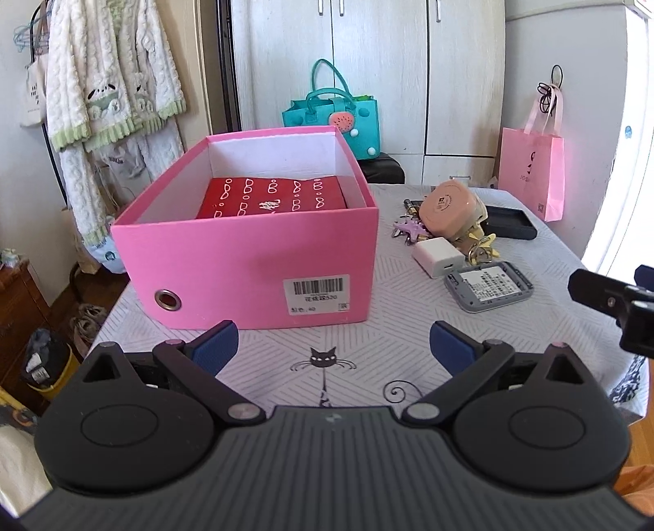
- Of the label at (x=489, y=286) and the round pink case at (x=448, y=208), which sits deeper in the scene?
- the round pink case
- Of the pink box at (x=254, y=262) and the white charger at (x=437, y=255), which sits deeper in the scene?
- the white charger
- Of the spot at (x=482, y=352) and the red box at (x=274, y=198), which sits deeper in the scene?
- the red box at (x=274, y=198)
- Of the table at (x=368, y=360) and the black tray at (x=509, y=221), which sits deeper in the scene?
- the black tray
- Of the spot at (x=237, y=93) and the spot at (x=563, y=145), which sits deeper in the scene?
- the spot at (x=237, y=93)
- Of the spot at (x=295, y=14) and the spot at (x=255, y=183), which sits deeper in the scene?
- the spot at (x=295, y=14)
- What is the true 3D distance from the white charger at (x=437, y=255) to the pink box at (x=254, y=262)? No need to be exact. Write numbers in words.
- twenty-one centimetres
